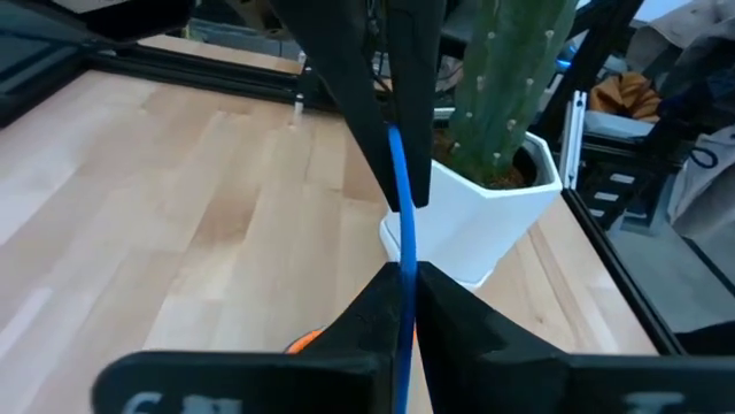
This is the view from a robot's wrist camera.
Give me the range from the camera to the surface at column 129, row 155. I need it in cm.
The depth is 42.0 centimeters.

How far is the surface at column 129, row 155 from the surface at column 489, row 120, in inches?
Roughly 15.4 inches.

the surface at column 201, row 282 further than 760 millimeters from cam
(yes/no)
no

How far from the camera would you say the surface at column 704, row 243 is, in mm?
I'd say 1998 millimeters.

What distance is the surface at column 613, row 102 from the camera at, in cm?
Roughly 125.7 centimeters.

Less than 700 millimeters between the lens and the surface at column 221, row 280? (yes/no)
yes

